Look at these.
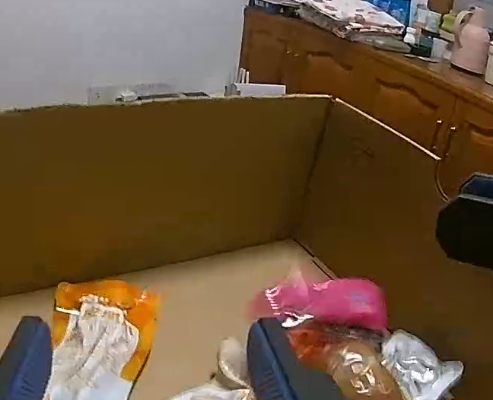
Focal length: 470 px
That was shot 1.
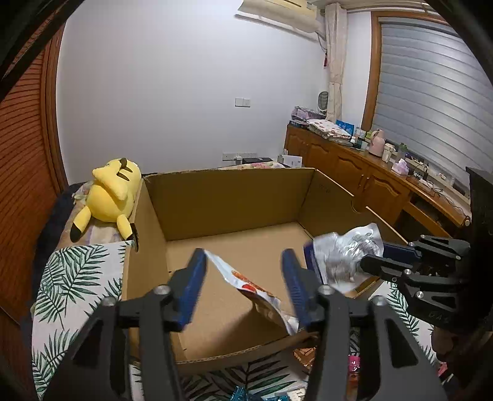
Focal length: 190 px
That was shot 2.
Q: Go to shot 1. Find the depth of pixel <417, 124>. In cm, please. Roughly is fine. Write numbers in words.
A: one hundred fifty centimetres
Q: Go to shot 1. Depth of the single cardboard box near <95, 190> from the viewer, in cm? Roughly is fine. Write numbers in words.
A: twenty-seven centimetres
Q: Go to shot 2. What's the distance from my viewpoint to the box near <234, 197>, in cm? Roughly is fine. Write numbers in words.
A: thirty-one centimetres
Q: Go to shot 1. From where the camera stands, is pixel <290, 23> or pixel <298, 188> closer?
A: pixel <298, 188>
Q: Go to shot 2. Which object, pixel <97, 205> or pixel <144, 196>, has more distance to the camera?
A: pixel <97, 205>
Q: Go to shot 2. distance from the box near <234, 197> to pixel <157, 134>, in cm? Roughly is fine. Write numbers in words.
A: one hundred sixty-seven centimetres
